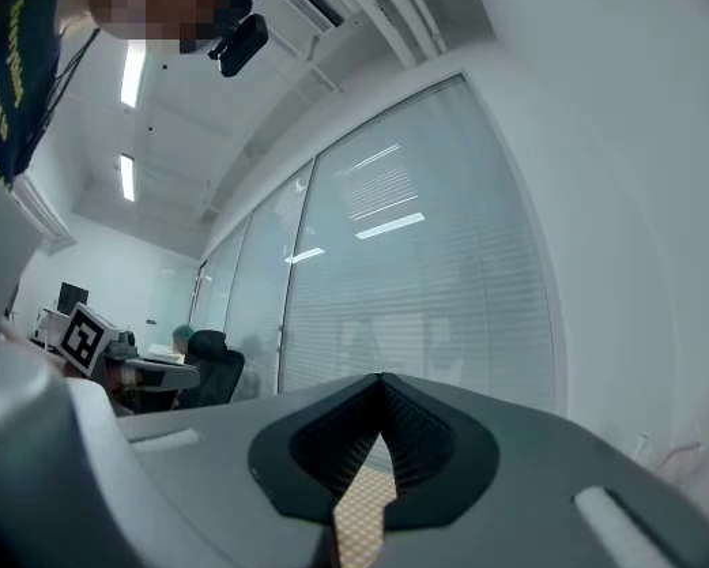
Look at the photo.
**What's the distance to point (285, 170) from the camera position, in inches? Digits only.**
67.9

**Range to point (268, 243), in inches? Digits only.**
58.9

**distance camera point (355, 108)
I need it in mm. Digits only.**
1223

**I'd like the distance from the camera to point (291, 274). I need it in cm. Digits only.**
113.6

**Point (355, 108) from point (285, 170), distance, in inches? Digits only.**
33.2

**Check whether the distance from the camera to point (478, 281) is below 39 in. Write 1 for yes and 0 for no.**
1

